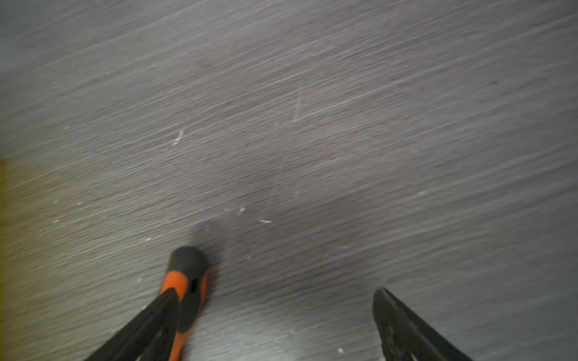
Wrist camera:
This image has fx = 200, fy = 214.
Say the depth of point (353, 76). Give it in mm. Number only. 144
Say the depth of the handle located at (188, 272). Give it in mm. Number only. 111
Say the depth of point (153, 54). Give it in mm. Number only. 170
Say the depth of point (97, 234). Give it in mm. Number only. 145
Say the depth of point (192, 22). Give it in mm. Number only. 172
